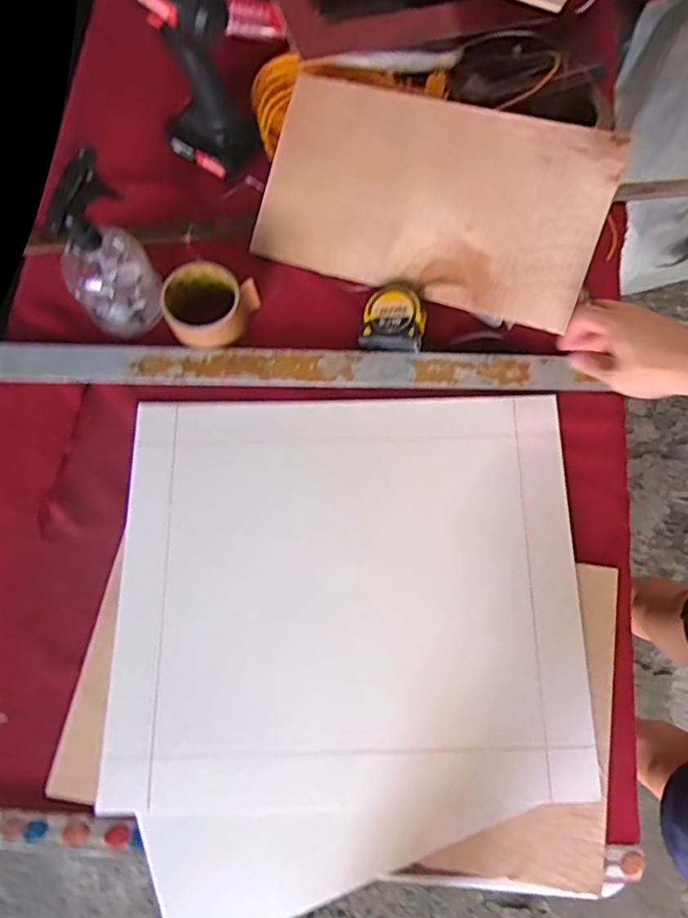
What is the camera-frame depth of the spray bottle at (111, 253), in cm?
60.5
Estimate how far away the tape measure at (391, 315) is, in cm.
66.1
